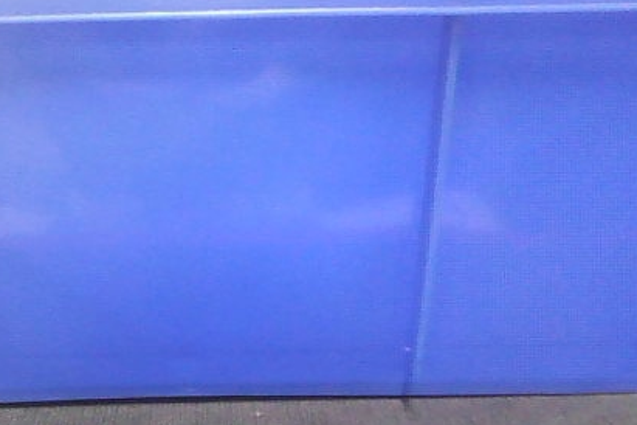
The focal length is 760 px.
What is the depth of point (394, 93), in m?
0.273
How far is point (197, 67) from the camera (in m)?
0.268
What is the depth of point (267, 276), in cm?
30.0
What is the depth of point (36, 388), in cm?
32.6
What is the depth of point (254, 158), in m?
0.279
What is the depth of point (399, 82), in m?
0.272
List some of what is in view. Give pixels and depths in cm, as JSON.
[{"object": "blue plastic bin", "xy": [33, 176], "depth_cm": 28.3}]
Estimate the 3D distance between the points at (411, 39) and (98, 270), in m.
0.144
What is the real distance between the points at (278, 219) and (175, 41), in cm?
7.5
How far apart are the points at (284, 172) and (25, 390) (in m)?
0.145
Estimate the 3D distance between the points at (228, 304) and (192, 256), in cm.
2.5
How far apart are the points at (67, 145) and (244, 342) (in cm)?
10.7
